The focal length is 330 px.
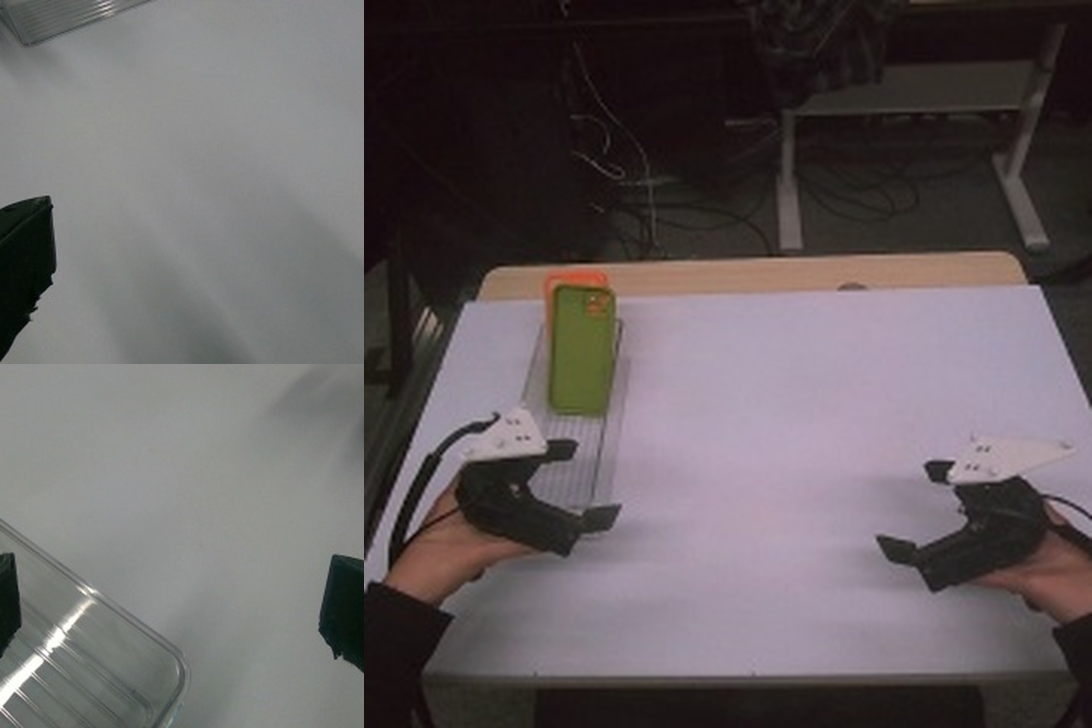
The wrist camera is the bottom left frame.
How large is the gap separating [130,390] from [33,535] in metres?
0.196

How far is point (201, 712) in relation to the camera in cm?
16.5

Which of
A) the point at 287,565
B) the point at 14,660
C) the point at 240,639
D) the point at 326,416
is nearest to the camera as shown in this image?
the point at 14,660

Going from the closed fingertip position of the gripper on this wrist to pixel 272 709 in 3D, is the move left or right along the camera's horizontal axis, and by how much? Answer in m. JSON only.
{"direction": "right", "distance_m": 0.050}

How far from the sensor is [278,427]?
0.322m

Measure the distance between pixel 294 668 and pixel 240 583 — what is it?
0.056 meters

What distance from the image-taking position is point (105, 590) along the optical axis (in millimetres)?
194

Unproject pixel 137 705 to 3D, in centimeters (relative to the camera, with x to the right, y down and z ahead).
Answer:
(-2.2, 7.9, 16.0)

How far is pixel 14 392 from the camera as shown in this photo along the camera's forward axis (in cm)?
29.8

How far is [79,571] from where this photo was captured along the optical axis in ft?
0.652

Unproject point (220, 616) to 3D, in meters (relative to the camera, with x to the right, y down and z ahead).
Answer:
(0.022, 0.041, 0.198)

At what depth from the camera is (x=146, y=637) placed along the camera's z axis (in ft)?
0.597

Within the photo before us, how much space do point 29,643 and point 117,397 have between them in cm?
24.5

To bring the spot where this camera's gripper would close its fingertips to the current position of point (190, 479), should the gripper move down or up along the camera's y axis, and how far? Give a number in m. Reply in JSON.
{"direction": "up", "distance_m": 0.059}

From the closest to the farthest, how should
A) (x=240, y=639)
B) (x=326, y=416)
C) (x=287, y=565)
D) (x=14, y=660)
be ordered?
(x=14, y=660) < (x=240, y=639) < (x=287, y=565) < (x=326, y=416)

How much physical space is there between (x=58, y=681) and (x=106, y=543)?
0.294 ft

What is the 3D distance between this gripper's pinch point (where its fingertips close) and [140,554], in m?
0.101

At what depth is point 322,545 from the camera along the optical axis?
24.3 centimetres

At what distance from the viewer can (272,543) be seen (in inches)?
9.32

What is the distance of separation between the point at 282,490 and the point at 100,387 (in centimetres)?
20.3

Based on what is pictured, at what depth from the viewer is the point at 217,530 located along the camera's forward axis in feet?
0.772

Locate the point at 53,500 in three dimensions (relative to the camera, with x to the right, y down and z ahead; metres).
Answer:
(-0.092, -0.033, 0.228)

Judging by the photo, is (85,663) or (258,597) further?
(258,597)

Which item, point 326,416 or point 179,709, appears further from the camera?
point 326,416

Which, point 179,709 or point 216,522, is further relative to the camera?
point 216,522

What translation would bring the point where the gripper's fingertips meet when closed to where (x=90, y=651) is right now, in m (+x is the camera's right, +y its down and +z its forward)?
(-0.044, 0.049, 0.057)

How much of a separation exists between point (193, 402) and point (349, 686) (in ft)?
0.881
